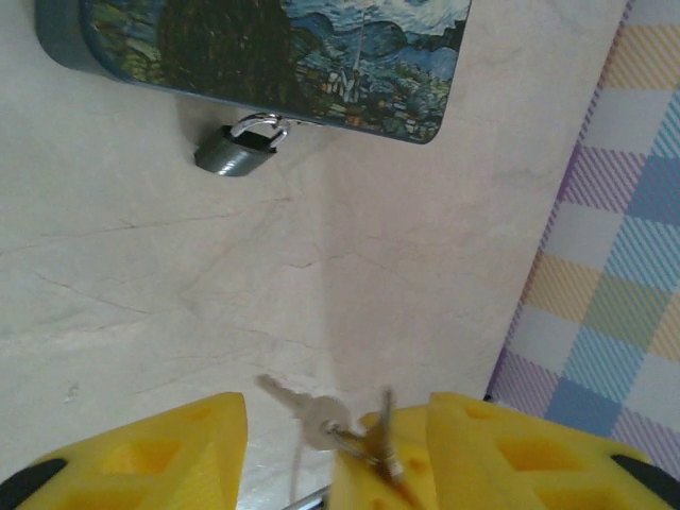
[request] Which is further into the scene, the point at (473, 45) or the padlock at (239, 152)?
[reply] The more distant is the point at (473, 45).
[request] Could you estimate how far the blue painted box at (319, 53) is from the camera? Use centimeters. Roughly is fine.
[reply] 16 centimeters from the camera.
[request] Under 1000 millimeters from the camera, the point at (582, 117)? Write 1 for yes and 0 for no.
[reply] 1
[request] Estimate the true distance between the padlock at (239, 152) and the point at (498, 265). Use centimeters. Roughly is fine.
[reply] My estimate is 43 centimeters.
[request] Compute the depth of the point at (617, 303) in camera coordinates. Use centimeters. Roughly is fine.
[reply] I'd estimate 61 centimeters.
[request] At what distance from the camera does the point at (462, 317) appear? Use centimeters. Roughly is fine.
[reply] That's 51 centimeters.
